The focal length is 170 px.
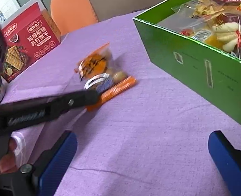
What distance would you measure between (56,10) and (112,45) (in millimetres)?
754

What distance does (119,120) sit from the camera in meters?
0.175

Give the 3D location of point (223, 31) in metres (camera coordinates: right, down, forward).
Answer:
(0.072, -0.047, 0.096)

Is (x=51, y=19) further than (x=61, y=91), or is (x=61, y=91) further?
(x=51, y=19)

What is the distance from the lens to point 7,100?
0.367 metres

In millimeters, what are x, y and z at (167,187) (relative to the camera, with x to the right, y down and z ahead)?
(33, 68, 112)

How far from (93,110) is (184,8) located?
17.6cm

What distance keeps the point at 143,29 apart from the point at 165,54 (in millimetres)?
36

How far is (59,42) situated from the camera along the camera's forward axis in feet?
1.448

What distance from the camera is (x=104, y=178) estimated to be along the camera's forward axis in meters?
0.140

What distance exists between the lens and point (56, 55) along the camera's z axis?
1.290 feet

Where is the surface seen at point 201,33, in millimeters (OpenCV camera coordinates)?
(88, -70, 161)

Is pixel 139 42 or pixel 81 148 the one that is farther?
pixel 139 42

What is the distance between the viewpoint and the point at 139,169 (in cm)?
13.2

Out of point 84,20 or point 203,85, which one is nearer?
point 203,85

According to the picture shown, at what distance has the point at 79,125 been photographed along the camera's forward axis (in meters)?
0.197

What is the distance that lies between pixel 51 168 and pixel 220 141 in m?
0.101

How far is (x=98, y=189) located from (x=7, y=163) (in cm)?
9.6

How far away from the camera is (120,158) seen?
14.6 centimetres

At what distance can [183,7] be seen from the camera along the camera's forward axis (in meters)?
0.188

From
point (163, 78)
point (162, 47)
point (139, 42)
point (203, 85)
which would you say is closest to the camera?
point (203, 85)

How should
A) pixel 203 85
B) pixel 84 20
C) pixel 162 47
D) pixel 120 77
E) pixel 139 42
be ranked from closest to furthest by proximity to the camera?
pixel 203 85 → pixel 162 47 → pixel 120 77 → pixel 139 42 → pixel 84 20
